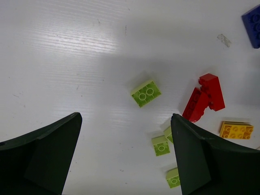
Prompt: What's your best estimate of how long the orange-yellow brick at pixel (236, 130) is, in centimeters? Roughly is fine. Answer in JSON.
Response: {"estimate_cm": 6}

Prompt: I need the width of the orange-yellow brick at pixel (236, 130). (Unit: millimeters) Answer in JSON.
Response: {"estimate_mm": 36}

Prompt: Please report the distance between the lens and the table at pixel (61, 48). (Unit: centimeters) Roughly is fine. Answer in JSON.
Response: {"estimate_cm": 27}

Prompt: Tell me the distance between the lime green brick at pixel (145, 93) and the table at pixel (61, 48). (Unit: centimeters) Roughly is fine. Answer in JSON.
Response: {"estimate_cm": 16}

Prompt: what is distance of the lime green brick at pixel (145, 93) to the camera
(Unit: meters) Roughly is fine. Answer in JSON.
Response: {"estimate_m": 0.28}

